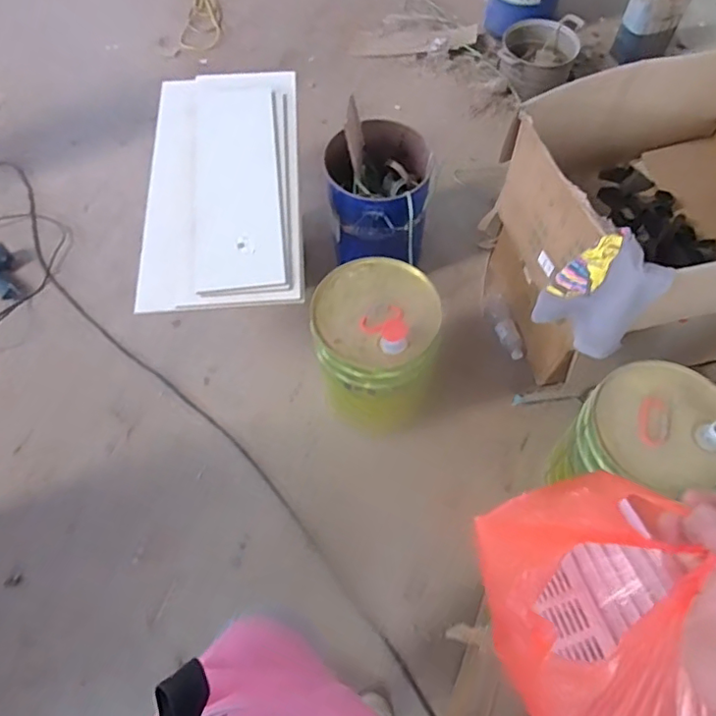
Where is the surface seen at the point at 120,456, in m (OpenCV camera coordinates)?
(-0.612, 0.255, 1.440)

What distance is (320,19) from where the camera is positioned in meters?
2.18

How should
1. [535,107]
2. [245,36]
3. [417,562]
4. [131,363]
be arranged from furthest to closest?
[245,36]
[131,363]
[417,562]
[535,107]

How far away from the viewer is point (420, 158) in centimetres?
144.4

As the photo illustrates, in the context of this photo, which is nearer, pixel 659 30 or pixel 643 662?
pixel 643 662

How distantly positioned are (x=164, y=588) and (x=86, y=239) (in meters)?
1.09

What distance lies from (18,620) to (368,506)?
81.6 centimetres

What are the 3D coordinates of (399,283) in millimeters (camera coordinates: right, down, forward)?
(91, -159, 1194)

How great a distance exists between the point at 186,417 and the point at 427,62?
1543 millimetres

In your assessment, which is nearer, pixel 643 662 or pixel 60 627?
pixel 643 662

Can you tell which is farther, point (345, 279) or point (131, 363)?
point (131, 363)

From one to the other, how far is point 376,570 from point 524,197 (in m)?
0.91

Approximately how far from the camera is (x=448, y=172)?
1859 mm

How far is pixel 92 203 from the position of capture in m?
1.80

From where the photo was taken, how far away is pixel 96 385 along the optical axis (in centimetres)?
153.0

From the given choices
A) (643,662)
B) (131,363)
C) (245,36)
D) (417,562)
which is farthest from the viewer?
(245,36)

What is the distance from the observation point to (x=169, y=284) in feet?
4.05

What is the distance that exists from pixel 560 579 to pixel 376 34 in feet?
7.06

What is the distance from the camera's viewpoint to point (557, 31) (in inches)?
76.01

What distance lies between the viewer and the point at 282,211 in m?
1.31

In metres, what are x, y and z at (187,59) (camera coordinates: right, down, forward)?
(-0.633, -1.110, 2.100)

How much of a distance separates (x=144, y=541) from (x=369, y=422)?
24.68 inches

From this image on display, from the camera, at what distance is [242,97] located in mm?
1466
